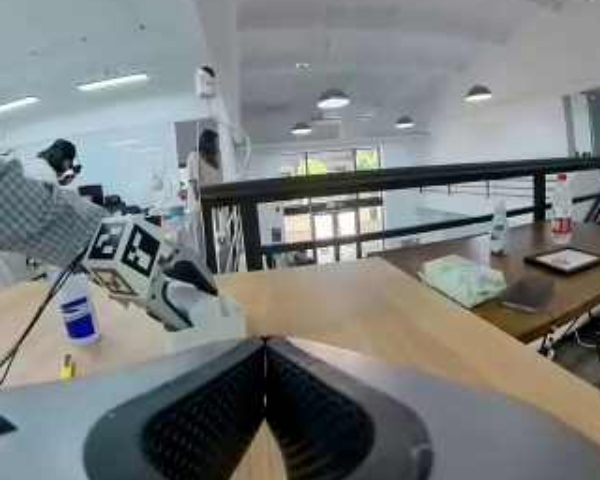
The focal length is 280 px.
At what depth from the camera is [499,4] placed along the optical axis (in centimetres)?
325.1

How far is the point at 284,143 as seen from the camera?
5855mm

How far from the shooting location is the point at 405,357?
0.397 meters

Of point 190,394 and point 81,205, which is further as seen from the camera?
point 81,205

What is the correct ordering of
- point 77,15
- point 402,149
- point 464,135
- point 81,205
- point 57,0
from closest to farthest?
point 81,205 → point 57,0 → point 77,15 → point 464,135 → point 402,149

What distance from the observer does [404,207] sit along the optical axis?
6960 millimetres

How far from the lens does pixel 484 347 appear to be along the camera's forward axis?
385 mm

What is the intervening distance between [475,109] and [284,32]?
4388 mm

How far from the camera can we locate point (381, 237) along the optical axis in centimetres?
107.9

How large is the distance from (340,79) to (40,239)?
20.872ft

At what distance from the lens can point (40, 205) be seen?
0.248m

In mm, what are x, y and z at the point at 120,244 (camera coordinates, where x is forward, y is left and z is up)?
(279, 197, -9)

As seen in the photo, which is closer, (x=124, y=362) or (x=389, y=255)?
(x=124, y=362)

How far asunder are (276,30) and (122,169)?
379.9 centimetres

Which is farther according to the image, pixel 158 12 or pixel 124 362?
pixel 158 12

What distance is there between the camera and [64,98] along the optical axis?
4138mm

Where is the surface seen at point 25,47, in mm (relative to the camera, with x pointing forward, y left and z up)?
(2650, 4313, 2933)

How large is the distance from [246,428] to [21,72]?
21.616ft

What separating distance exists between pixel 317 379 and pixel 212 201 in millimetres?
874

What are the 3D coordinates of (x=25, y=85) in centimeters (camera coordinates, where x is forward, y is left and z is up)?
(362.1, 544.1, 294.4)

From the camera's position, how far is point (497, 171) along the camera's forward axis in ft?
3.573

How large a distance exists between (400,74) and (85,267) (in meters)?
6.952

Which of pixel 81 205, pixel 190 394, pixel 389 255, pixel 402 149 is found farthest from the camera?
pixel 402 149
